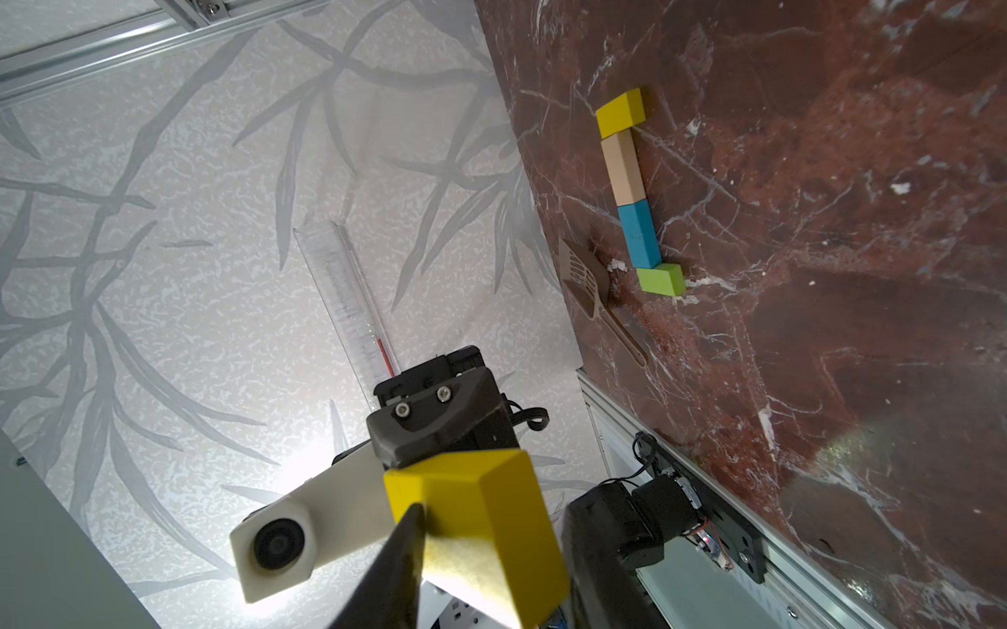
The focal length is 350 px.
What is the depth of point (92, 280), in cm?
55.9
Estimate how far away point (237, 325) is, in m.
0.613
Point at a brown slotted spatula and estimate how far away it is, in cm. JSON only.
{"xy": [582, 271], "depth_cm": 48.4}
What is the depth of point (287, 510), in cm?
16.9
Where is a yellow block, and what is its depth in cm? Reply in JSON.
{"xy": [620, 114], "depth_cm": 30.1}
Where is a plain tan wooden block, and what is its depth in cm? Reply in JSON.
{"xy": [617, 145], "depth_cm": 31.8}
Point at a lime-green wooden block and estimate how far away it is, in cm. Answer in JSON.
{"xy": [662, 280], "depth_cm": 33.2}
